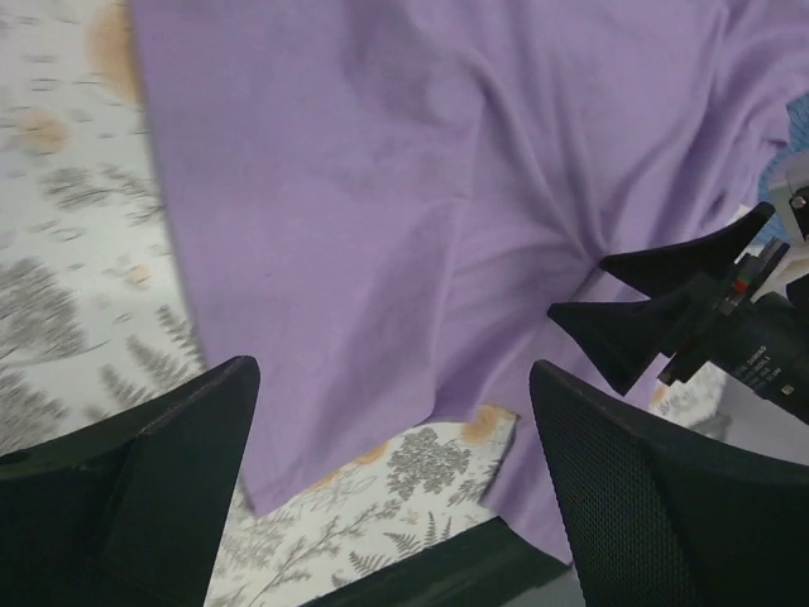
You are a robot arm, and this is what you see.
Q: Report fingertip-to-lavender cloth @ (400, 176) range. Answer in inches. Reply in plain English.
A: The gap is 6.6 inches.
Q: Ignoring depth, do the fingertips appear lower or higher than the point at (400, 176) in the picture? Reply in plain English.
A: The fingertips are lower in the picture.
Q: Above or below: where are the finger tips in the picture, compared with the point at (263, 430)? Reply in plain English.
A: The finger tips appear above the point at (263, 430) in the picture.
